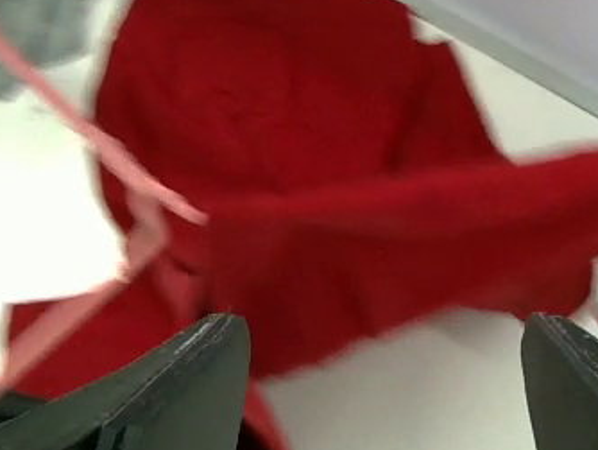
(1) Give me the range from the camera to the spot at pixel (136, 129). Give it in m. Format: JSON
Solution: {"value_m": 0.635}
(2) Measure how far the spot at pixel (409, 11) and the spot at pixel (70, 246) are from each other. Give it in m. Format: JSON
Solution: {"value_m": 0.376}
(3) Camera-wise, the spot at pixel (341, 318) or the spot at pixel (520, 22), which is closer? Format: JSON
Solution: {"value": "spot at pixel (341, 318)"}
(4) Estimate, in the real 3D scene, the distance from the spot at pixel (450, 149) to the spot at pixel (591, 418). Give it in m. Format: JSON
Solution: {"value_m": 0.544}
